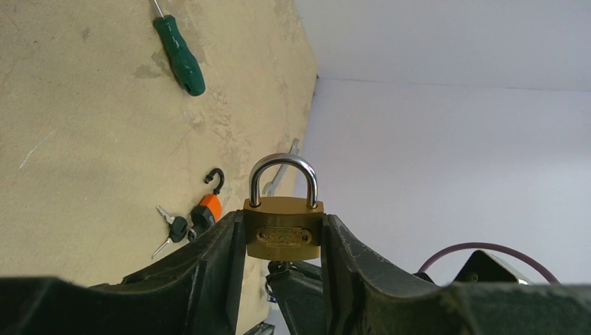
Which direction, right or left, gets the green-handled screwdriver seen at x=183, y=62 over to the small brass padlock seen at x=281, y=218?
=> Right
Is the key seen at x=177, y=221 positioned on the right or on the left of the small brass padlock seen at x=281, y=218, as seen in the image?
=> Left
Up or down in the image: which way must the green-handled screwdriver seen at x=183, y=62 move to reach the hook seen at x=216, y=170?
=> Down
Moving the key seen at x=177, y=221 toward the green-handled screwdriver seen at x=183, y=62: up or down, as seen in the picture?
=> Up
